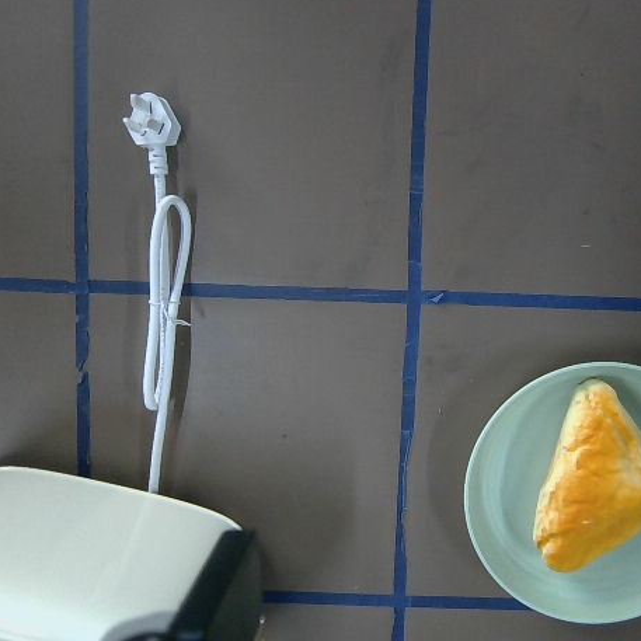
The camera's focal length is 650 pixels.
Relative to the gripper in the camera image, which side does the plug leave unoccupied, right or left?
right
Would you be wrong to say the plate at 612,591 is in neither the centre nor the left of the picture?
no
